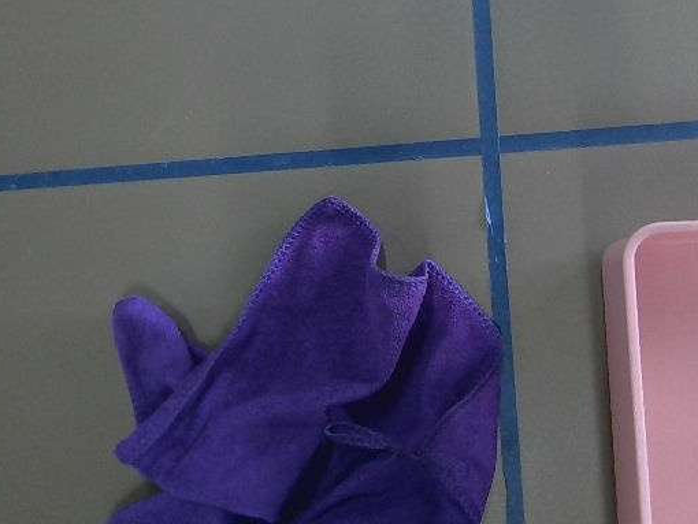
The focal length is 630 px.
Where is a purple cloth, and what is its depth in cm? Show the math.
Pixel: (344, 407)
Edges: (121, 361), (498, 361)
Size in the image = 498 - 121 = 377 px
Real size: about 21.8 cm
Distance = focal length * real size / size in the image = 630 * 21.8 / 377 = 36.4 cm
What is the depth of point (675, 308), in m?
0.340
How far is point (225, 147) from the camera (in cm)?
37.4
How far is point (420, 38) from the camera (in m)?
0.365
